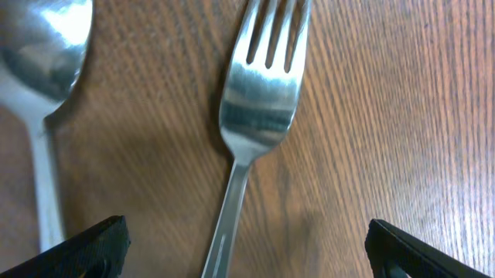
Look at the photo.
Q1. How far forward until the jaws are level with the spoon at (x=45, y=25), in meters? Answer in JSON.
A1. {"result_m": 0.026}

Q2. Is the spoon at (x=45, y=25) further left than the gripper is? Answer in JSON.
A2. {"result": true}

